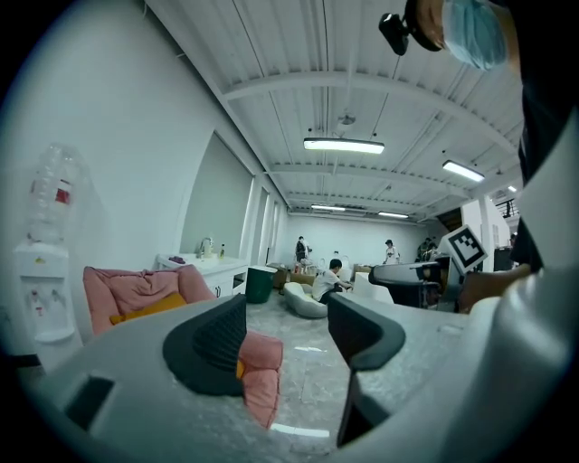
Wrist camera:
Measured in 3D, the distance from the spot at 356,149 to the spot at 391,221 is 397 centimetres.
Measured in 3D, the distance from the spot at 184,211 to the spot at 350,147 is 229 centimetres.
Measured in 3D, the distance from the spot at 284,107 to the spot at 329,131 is 81 centimetres.
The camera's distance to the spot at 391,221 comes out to 441 centimetres.
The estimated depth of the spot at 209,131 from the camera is 136 centimetres.
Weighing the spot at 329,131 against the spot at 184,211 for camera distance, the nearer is the spot at 184,211.
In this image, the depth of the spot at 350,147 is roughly 172 centimetres.
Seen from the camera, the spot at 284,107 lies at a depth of 155 centimetres.
